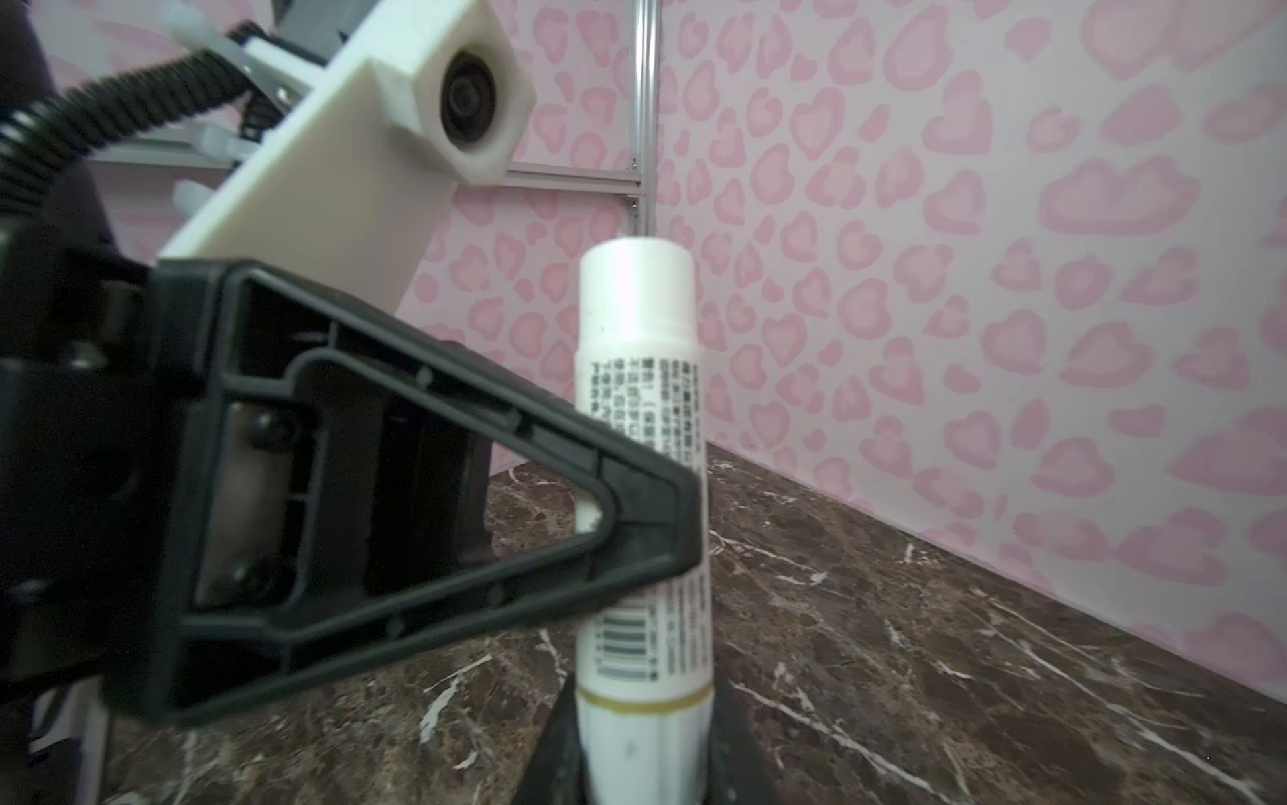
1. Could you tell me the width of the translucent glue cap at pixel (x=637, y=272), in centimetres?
2.2
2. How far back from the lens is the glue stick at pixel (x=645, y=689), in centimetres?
7.1
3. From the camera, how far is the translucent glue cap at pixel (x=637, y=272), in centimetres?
8.2
